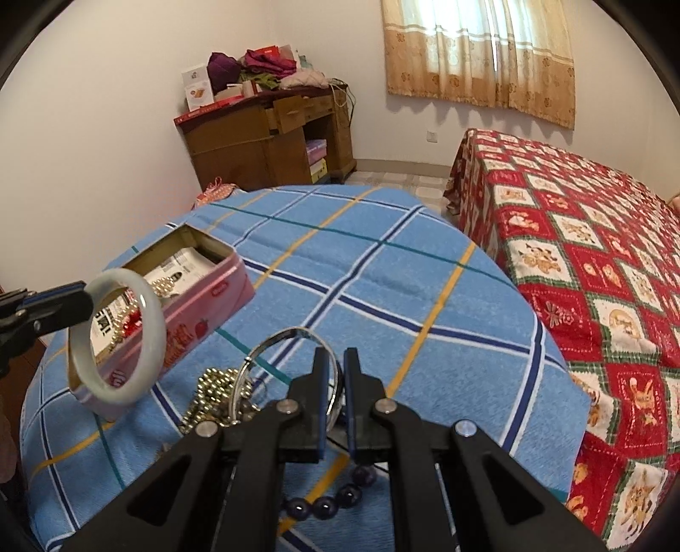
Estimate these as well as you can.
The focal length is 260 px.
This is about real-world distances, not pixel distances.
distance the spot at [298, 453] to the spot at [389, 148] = 225.8 cm
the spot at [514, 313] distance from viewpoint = 15.4 cm
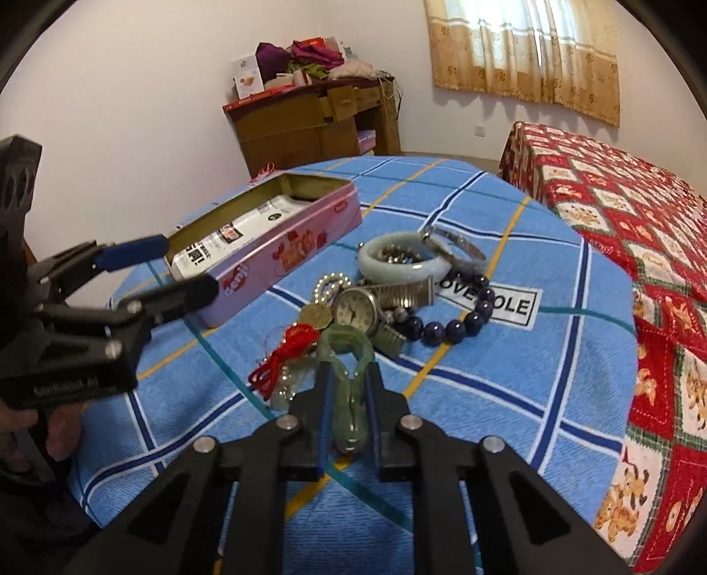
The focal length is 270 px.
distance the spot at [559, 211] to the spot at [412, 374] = 35.3 cm
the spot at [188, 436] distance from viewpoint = 13.3 cm
